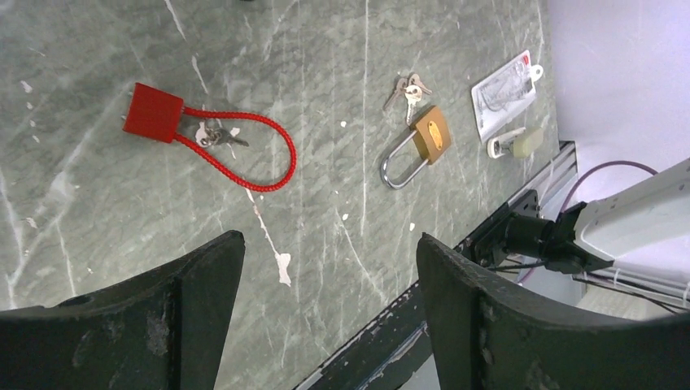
Operator: To separate the red block @ column 156, row 107 from the padlock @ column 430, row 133 by inserting the gripper between them, on which side of the red block @ column 156, row 107 does it enter in the image, right or left?
Robot: right
Operator: Sweeping across the picture rightward, which of the red block @ column 156, row 107 or the slim silver key @ column 412, row 91 gets touched first?
Robot: the red block
Operator: If a photographer sorted just the red block @ column 156, row 107 and the padlock into near and far layers, would the red block @ column 156, row 107 go in the background or the foreground?
Robot: the foreground
